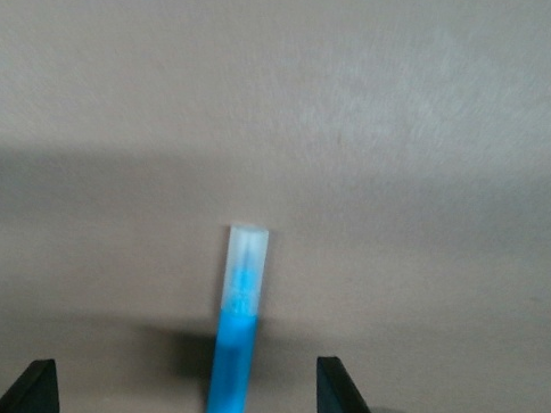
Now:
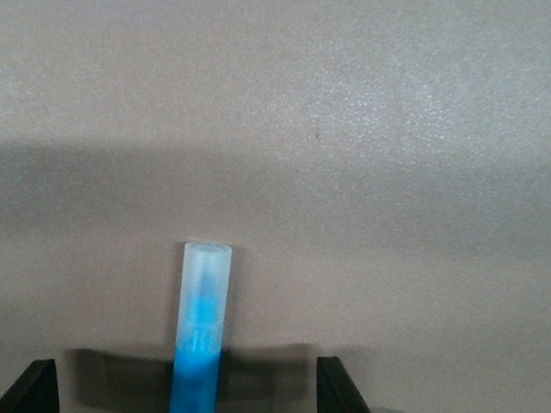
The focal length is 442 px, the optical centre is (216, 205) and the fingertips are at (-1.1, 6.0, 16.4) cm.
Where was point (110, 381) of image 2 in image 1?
[161, 345]
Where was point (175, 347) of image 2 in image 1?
[220, 313]
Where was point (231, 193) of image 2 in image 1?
[268, 186]
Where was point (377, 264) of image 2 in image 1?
[384, 247]
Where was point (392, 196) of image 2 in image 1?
[398, 191]
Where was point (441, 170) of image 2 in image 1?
[437, 171]
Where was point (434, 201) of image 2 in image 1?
[431, 197]
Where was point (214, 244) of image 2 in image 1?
[254, 226]
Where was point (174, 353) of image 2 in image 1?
[219, 318]
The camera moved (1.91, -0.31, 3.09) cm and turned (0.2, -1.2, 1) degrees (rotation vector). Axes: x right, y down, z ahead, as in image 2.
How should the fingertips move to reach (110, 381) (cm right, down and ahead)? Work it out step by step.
Match in image 1: (161, 345)
Lens distortion: small
Without the rotation = (161, 345) rotated by (-0.2, 1.2, -1) degrees = (173, 347)
Disparity in x = 173 - 110 = 63 px
Pixels from centre = 173 - 216 = -43 px
Depth = (focal length × move right - pixels from centre × move ahead) / disparity = (442 × 1.91 - (-43) × 3.09) / 63 = (844.22 - (-132.87)) / 63 = 977.09 / 63 = 15.5 cm
Right of the camera = (x - centre x) × depth / focal length = (110 - 216) × 15.5 / 442 = -3.7 cm
Down from the camera = (y - centre y) × depth / focal length = (381 - 205) × 15.5 / 442 = 6.2 cm
From the fingertips = (right, down, depth) - fingertips = (-3.7, 6.2, 15.5) - (-1.1, 6.0, 16.4) = (-2.6, 0.2, -0.9) cm
Between the fingers? maybe
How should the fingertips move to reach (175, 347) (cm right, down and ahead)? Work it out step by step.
Match in image 1: (220, 313)
Lens distortion: small
Without the rotation = (220, 313) rotated by (-0.2, 1.2, -1) degrees = (231, 315)
Disparity in x = 231 - 175 = 56 px
Pixels from centre = 231 - 216 = 15 px
Depth = (focal length × move right - pixels from centre × move ahead) / disparity = (442 × 1.91 - 15 × 3.09) / 56 = (844.22 - 46.35) / 56 = 797.87 / 56 = 14.2 cm
Right of the camera = (x - centre x) × depth / focal length = (175 - 216) × 14.2 / 442 = -1.3 cm
Down from the camera = (y - centre y) × depth / focal length = (347 - 205) × 14.2 / 442 = 4.6 cm
From the fingertips = (right, down, depth) - fingertips = (-1.3, 4.6, 14.2) - (-1.1, 6.0, 16.4) = (-0.2, -1.4, -2.2) cm
Between the fingers? maybe
